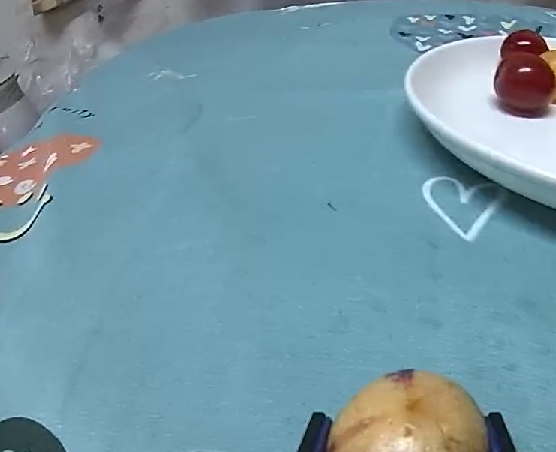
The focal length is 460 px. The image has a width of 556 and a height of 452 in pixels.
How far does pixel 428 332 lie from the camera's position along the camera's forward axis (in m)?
0.155

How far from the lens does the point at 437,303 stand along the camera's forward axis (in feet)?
0.538

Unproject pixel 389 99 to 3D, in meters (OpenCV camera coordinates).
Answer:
(0.074, -0.091, 0.312)

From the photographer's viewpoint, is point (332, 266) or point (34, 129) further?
point (34, 129)

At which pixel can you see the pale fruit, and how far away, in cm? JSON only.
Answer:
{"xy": [409, 450], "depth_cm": 8.7}

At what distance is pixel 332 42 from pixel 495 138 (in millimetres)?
247

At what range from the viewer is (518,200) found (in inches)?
8.02

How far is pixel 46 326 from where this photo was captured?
0.644ft

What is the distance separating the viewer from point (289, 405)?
0.144m

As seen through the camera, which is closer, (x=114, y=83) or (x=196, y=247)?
(x=196, y=247)

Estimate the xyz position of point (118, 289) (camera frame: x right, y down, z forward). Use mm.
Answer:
(-76, 26, 207)

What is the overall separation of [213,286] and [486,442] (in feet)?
0.433

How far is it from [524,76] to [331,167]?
135mm

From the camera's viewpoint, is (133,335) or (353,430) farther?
(133,335)

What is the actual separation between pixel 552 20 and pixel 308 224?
1.609 ft

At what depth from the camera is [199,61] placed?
0.464 metres

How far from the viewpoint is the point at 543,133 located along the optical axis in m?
0.247

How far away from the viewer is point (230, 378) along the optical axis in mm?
157
